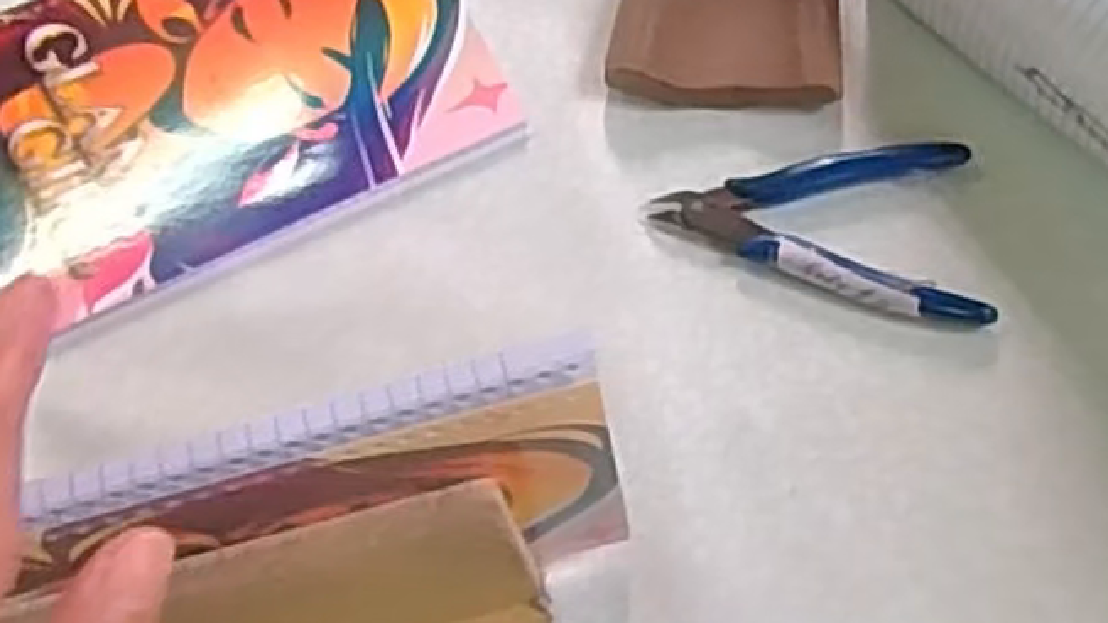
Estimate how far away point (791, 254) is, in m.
0.457
